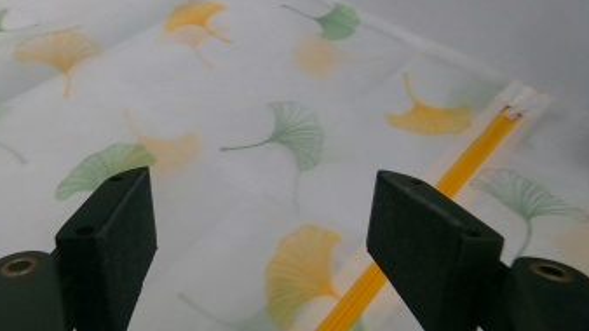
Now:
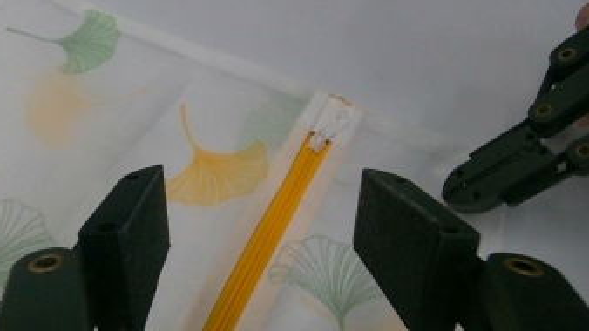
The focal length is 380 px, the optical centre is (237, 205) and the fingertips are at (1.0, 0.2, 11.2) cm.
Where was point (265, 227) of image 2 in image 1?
[468, 157]
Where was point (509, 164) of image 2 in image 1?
out of view
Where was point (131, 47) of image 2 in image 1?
[366, 31]
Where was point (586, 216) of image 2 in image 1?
out of view
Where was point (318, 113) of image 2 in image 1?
[514, 94]
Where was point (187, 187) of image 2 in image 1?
[410, 122]
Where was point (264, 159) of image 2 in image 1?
[468, 116]
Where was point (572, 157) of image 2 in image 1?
out of view
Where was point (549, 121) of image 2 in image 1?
out of view
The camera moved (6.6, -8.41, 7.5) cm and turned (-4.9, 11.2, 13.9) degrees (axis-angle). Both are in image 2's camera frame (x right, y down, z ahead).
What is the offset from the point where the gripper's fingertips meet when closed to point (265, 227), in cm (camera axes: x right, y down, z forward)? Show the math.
Match in image 1: (468, 157)
Lens distortion: small
Corrected for the turn = (468, 157) rotated by (4.9, -11.2, -13.9) degrees = (360, 87)
Shift in y = 87 − 227 = -140 px
Pixels from centre = 87 − 205 = -118 px
Depth = (focal length × move down − pixels from centre × move ahead) / shift = (380 × (-8.41) − (-118) × 7.5) / (-140) = (-3195.8 − (-885)) / (-140) = -2310.8 / (-140) = 16.5 cm
Right of the camera = (x − centre x) × depth / focal length = (265 − 237) × 16.5 / 380 = 1.2 cm
Down from the camera = (y − centre y) × depth / focal length = (227 − 205) × 16.5 / 380 = 1.0 cm
From the fingertips = (right, down, depth) − fingertips = (1.2, 1.0, 16.5) − (1.0, 0.2, 11.2) = (0.2, 0.8, 5.3) cm
Is that point where the fingertips would close? no
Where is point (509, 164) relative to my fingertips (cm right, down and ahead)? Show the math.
Match in image 1: out of view, so can't triangulate
Estimated depth ≈ 15.0 cm
Right of the camera ≈ 10.9 cm
Down from the camera ≈ -1.7 cm
From the fingertips = (right, down, depth) − fingertips = (10.9, -1.7, 15.0) − (1.0, 0.2, 11.2) = (9.9, -1.9, 3.8) cm
Is that point where the fingertips would close? no
